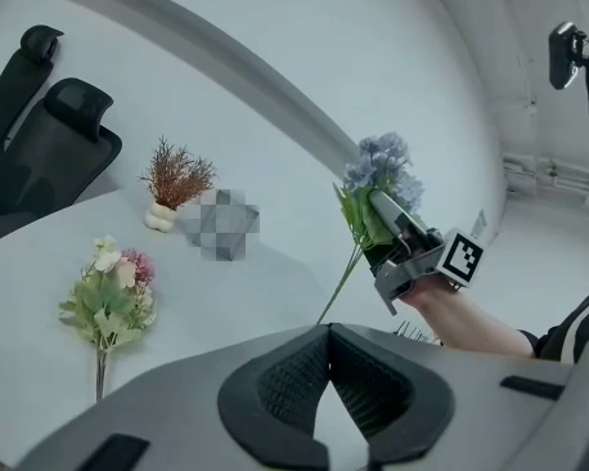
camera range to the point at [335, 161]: 105.0 centimetres.
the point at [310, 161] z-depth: 100.7 centimetres.
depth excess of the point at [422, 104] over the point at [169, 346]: 65.3 centimetres.
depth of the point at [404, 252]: 24.3 centimetres.
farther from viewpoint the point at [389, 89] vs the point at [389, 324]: The point at [389, 324].
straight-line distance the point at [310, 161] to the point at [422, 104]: 84.1 centimetres.
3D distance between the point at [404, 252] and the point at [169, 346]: 39.5 centimetres.
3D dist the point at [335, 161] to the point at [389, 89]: 52.0 centimetres.
